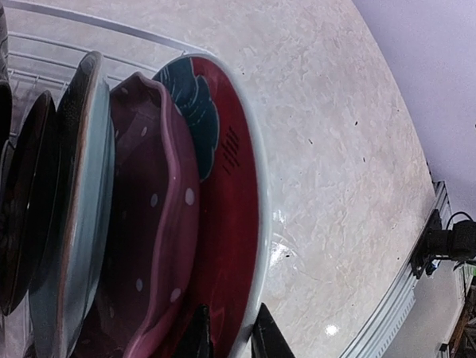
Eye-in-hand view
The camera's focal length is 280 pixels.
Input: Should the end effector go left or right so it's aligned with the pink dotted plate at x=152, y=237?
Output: left
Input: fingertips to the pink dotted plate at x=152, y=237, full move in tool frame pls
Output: left by 28 mm / up by 24 mm / forward by 15 mm
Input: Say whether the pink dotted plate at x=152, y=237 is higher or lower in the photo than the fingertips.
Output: higher
